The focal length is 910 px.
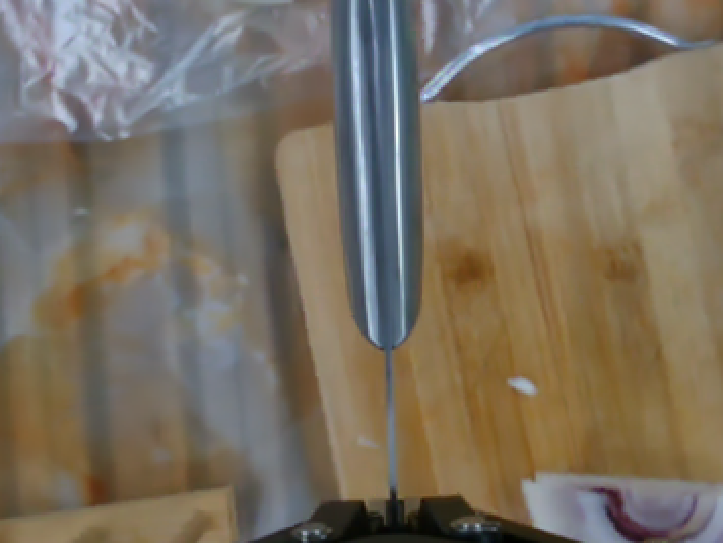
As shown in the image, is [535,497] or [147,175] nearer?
[535,497]

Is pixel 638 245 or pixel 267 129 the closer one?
pixel 638 245

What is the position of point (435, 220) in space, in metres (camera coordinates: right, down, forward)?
(0.030, -0.021, 0.372)

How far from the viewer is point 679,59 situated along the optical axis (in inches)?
14.48

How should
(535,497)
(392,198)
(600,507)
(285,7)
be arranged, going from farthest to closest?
(285,7) → (535,497) → (600,507) → (392,198)

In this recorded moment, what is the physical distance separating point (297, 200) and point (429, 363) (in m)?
0.085

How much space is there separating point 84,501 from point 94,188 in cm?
13.3

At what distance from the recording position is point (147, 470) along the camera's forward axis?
1.292 ft

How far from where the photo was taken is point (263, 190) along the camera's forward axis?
39.3cm

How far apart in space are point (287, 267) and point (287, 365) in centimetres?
4.2

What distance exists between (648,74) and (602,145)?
0.034m

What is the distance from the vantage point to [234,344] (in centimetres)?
39.3

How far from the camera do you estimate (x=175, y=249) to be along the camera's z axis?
1.293 ft

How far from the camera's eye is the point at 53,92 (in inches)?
15.49

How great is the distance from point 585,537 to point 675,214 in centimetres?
13.3

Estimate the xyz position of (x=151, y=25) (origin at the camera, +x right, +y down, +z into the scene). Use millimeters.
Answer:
(-88, -103, 388)

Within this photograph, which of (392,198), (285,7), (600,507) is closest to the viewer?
(392,198)

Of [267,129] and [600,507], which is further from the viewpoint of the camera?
[267,129]

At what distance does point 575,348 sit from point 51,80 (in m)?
0.245

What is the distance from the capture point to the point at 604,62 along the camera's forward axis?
1.261 ft

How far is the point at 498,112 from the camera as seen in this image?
0.371 meters

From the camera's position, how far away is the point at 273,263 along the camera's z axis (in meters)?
0.392

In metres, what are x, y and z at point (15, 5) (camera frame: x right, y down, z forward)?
(-0.144, -0.111, 0.390)
